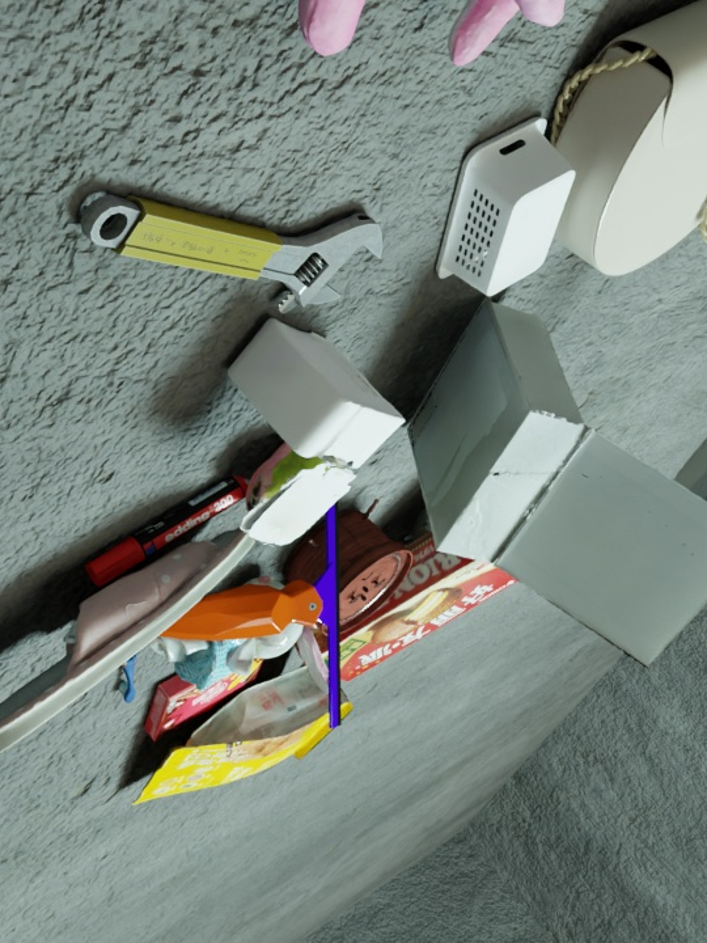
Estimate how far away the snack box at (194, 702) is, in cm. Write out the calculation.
Edge pixels: (143, 730), (260, 663)
Physical span ≈ 14.0 cm
Span in the image = √((260 − 143)² + (730 − 663)²) = 135 px
Focal length ≈ 1200 px
Distance = focal length × physical span ÷ span in the image = 1200 × 14.0 ÷ 135 = 124.4 cm
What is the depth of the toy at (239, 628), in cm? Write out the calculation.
Edge pixels: (174, 672), (315, 588)
Physical span ≈ 15.4 cm
Span in the image = √((315 − 174)² + (672 − 588)²) = 164 px
Distance = focal length × physical span ÷ span in the image = 1200 × 15.4 ÷ 164 = 112.7 cm
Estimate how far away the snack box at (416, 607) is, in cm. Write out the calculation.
Edge pixels: (342, 676), (509, 576)
Physical span ≈ 21.3 cm
Span in the image = √((509 − 342)² + (676 − 576)²) = 195 px
Distance = focal length × physical span ÷ span in the image = 1200 × 21.3 ÷ 195 = 131.1 cm
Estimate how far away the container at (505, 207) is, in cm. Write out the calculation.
Edge pixels: (542, 117), (480, 293)
Physical span ≈ 14.1 cm
Span in the image = √((542 − 480)² + (293 − 117)²) = 187 px
Distance = focal length × physical span ÷ span in the image = 1200 × 14.1 ÷ 187 = 90.5 cm
